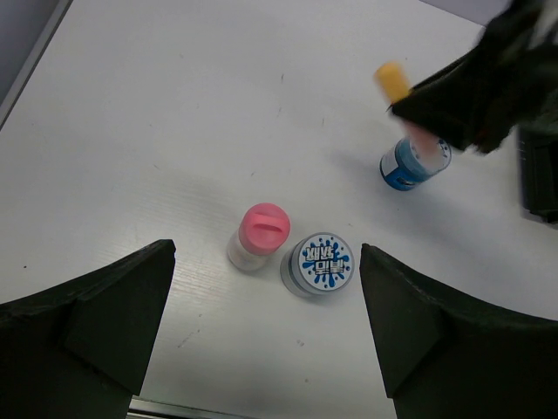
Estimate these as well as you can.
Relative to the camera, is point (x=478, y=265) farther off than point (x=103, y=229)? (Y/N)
Y

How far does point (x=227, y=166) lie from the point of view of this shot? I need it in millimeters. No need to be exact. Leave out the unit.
431

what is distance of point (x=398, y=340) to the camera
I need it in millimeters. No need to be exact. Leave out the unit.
100

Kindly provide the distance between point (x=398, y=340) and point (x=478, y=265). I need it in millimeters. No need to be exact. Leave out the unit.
447

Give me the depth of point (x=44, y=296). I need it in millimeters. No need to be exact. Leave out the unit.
85

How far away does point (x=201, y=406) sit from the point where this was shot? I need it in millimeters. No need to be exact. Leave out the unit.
348

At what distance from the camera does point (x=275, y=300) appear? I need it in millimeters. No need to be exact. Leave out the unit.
396

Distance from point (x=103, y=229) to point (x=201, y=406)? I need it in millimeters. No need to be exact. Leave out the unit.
215

